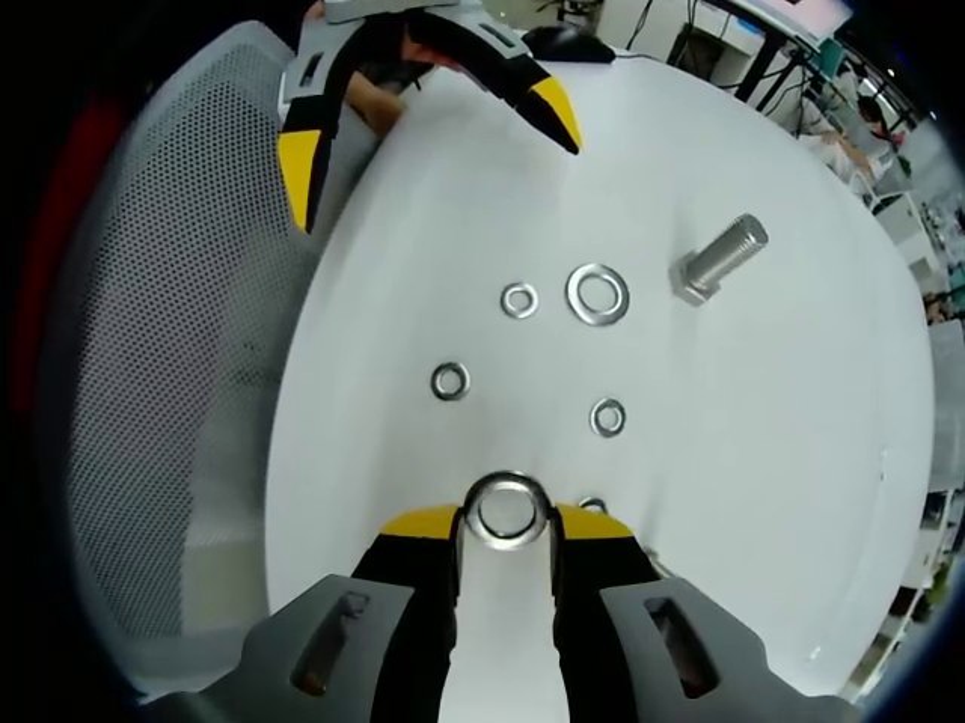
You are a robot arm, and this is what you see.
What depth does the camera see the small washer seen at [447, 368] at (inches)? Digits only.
6.2
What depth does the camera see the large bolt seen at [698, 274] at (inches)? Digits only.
5.7
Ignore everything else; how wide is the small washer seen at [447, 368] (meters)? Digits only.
0.019
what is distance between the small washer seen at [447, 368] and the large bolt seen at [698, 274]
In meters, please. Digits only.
0.146
